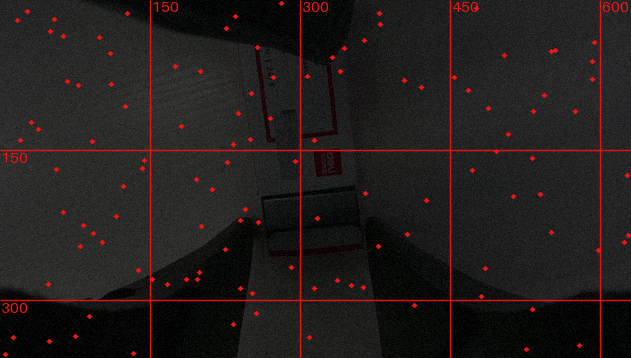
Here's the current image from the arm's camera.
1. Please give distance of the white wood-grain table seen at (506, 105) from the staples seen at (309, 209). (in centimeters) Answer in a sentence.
It's about 8.9 centimeters.
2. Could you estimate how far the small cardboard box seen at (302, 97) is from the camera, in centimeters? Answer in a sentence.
That's 14.1 centimeters.
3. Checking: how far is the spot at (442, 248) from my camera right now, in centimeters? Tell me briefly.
Close to 15.5 centimeters.
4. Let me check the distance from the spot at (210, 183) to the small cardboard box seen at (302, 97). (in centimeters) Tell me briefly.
Approximately 5.2 centimeters.
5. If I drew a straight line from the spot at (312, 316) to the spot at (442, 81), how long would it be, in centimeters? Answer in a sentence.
That's roughly 11.2 centimeters.
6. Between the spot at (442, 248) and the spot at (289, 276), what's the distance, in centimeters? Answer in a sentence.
I'd say 6.6 centimeters.
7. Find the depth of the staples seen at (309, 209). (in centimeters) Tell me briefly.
Close to 14.9 centimeters.
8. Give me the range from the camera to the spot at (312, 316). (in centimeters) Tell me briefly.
About 15.9 centimeters.
